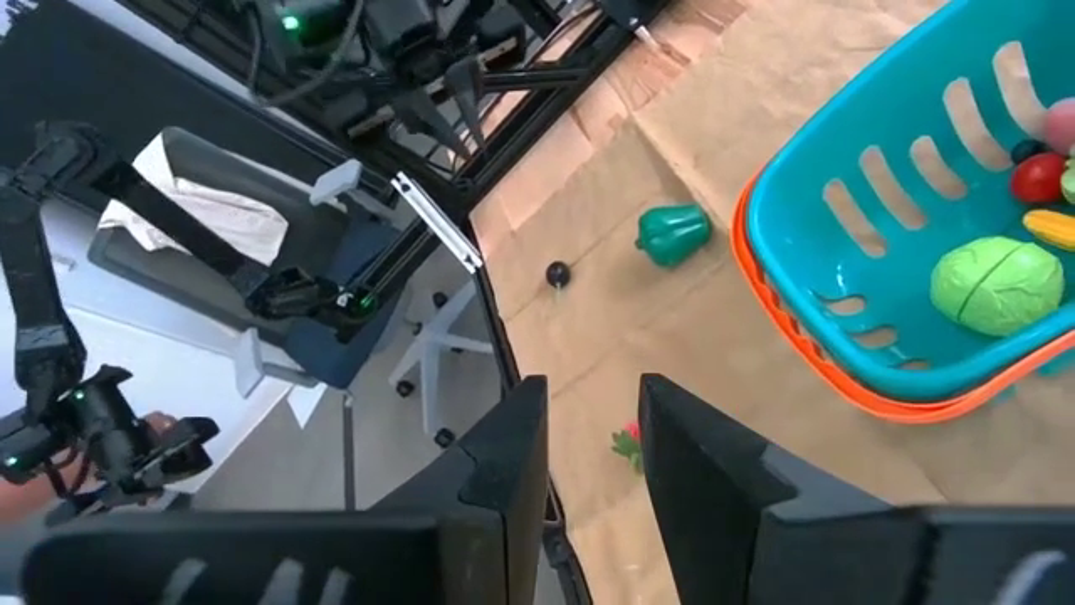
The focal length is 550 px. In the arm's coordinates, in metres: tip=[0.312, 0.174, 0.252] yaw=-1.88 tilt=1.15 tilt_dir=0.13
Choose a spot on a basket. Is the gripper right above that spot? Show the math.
Basket: pixel (823, 269)
Going straight down, the gripper lands at: (943, 567)
Gap right in the picture ≈ 0.001 m
Gap up in the picture ≈ 0.168 m
Picture right, in the arm's axes = (cos(yaw), sin(yaw)) = (cos(-1.88), sin(-1.88)) = (-0.304, -0.953)
Picture up, in the arm's axes = (-sin(yaw), cos(yaw)) = (0.953, -0.304)
Move = gap right × picture right + gap up × picture up = 0.001 × (-0.304, -0.953) + 0.168 × (0.953, -0.304) = (0.160, -0.052) m
Goal = tip + move = (0.312, 0.174) + (0.160, -0.052) = (0.472, 0.122) m
Distance to move = √(0.160² + (-0.052)²) = 0.168 m
Lined up (within 0.02 m)? 0.168 ≥ 0.02, so no
